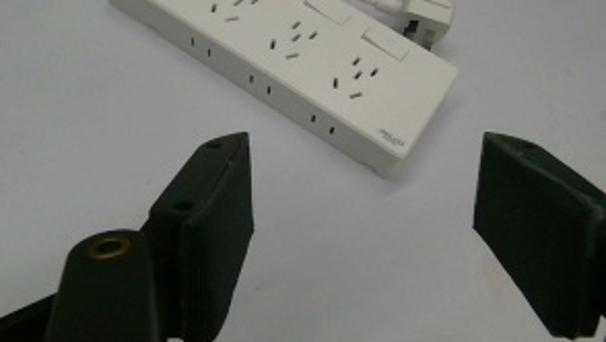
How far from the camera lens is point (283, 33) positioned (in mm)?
266

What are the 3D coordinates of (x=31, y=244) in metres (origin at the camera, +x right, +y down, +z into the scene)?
(-0.123, 0.033, 0.211)

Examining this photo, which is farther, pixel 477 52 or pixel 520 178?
pixel 477 52

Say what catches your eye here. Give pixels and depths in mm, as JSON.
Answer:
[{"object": "power strip", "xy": [283, 40], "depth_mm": 264}]

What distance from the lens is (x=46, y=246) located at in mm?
211

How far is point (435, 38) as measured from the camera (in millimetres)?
302

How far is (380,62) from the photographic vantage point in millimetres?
264

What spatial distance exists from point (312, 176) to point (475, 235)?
96 millimetres

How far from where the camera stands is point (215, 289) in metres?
0.08

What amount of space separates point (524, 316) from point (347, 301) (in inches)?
3.66

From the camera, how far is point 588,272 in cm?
7.3

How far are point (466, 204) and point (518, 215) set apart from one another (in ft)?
0.55

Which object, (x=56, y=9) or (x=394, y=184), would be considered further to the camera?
(x=56, y=9)

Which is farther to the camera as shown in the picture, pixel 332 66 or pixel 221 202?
pixel 332 66

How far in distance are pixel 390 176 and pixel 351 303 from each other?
74 mm

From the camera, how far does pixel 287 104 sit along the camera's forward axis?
10.12 inches

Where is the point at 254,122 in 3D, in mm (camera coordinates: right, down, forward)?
(-28, -28, 261)

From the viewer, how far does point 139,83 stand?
0.26 meters
